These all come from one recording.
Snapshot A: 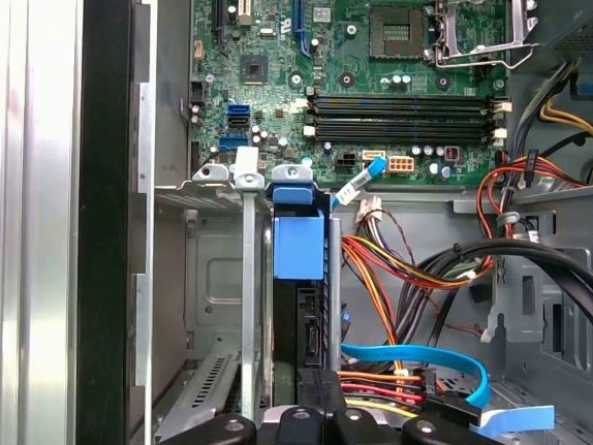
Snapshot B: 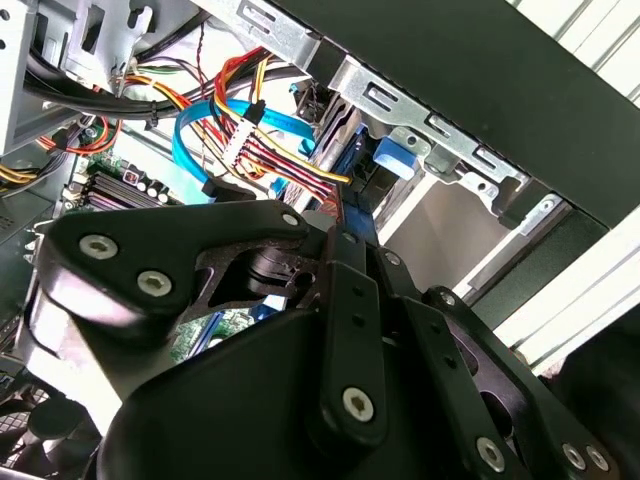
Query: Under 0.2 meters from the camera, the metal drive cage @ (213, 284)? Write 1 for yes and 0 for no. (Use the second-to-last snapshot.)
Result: 0
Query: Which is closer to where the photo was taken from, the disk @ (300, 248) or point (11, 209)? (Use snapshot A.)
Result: the disk @ (300, 248)
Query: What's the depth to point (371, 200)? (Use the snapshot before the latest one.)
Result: 0.314 meters
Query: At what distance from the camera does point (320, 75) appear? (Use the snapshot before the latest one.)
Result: 0.313 meters
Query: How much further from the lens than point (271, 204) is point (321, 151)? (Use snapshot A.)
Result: 0.128 meters
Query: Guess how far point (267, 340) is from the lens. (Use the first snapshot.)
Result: 0.177 meters
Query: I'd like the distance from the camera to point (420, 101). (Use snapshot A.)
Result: 0.309 meters
